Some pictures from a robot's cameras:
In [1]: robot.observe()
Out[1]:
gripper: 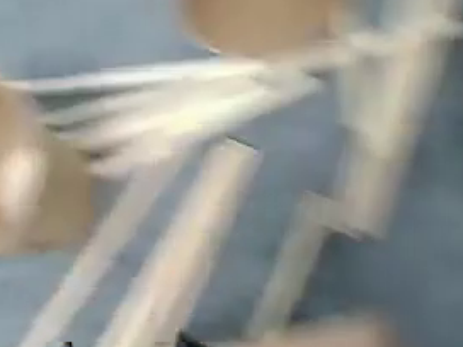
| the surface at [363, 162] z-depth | 0.33m |
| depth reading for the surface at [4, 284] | 0.35m |
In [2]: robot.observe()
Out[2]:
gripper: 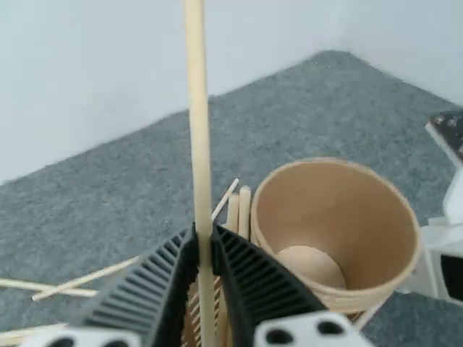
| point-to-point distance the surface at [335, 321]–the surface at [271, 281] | 0.02m |
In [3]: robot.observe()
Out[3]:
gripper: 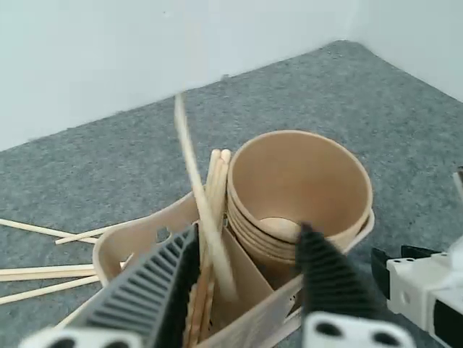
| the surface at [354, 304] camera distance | 0.08m |
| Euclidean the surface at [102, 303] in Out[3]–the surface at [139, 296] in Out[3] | 0.01m |
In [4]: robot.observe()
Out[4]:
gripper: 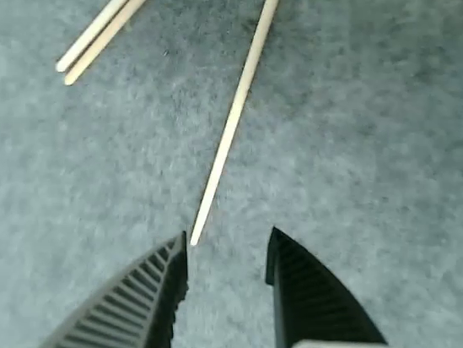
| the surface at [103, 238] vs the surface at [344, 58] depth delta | 0.05m |
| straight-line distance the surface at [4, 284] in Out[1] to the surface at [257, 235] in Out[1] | 0.12m |
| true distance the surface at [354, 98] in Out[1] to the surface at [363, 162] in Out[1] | 0.03m |
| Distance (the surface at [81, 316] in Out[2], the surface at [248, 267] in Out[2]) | 0.05m |
